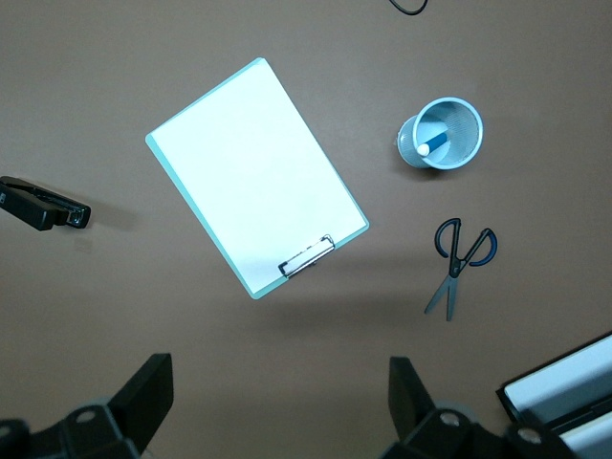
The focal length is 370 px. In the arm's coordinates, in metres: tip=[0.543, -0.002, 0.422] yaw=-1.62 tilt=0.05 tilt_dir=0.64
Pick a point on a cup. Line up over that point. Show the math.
Cup: at (469, 117)
Spot straight below the gripper: (307, 248)
Gap right in the image ≈ 0.213 m
Gap up in the image ≈ 0.179 m
Image right, in the arm's axes = (cos(yaw), sin(yaw)) = (cos(-1.62), sin(-1.62)) = (-0.049, -0.999)
Image up, in the arm's axes = (-sin(yaw), cos(yaw)) = (0.999, -0.049)
Move = gap right × image right + gap up × image up = 0.213 × (-0.049, -0.999) + 0.179 × (0.999, -0.049) = (0.168, -0.222) m
New position = tip + move = (0.543, -0.002) + (0.168, -0.222) = (0.711, -0.224) m
Length of the move = √(0.168² + (-0.222)²) = 0.278 m
Lined up before the move (within 0.02 m)? 0.278 ≥ 0.02, so no
